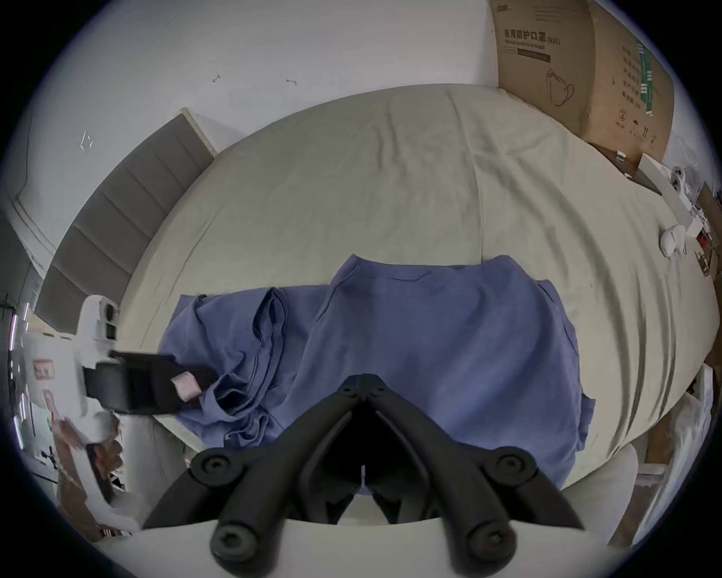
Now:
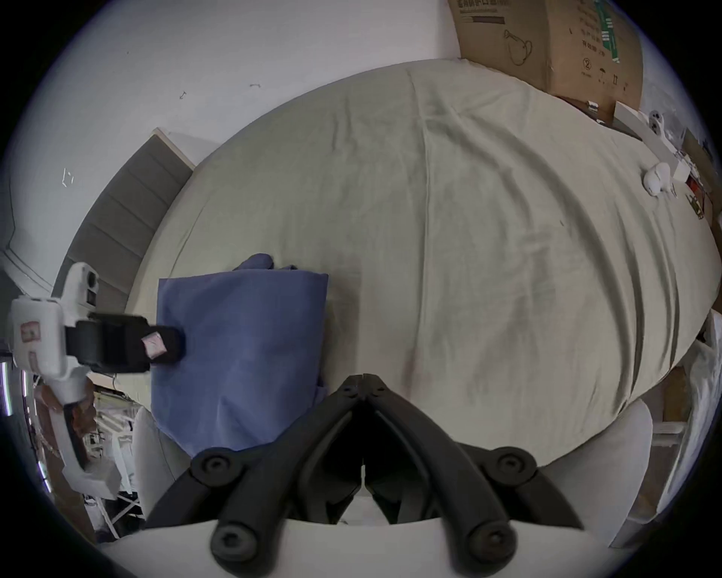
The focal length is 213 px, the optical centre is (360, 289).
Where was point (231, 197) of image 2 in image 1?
[260, 196]
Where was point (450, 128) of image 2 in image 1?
[498, 169]
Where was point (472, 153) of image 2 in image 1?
[521, 202]
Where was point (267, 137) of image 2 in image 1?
[301, 138]
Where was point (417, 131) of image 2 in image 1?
[467, 166]
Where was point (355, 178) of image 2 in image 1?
[407, 207]
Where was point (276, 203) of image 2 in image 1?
[315, 215]
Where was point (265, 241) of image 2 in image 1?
[303, 256]
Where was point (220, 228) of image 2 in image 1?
[246, 229]
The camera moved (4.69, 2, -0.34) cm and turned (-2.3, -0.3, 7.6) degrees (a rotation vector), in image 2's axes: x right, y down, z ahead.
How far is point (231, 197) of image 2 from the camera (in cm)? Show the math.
Same point in image 1: (260, 196)
Lens distortion: too large to triangulate
Depth ≈ 34.8 cm
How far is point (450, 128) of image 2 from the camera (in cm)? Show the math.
Same point in image 1: (498, 169)
Lens distortion: too large to triangulate
Depth ≈ 22.1 cm
